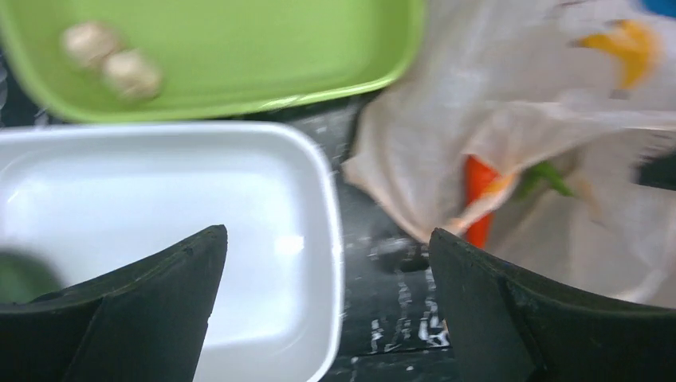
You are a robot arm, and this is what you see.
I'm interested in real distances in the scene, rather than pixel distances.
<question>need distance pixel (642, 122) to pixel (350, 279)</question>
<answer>31.3 cm</answer>
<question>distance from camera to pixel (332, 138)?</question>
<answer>40.3 cm</answer>
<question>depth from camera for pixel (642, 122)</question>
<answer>20.1 cm</answer>
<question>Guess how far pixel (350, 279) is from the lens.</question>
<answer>42.5 cm</answer>
